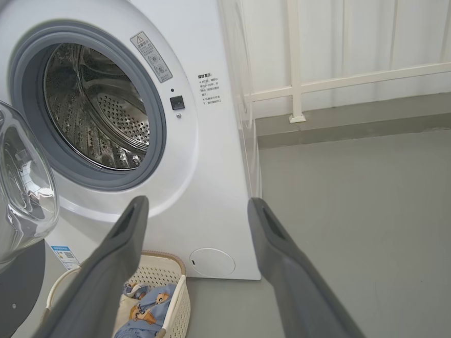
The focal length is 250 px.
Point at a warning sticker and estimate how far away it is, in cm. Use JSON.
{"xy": [141, 42], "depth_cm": 38.2}
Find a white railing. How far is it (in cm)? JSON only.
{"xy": [323, 84], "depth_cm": 106.7}
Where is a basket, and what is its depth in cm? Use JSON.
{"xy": [162, 268], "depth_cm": 58.0}
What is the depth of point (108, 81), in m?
0.739
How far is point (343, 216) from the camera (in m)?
0.699
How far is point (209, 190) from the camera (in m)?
0.473
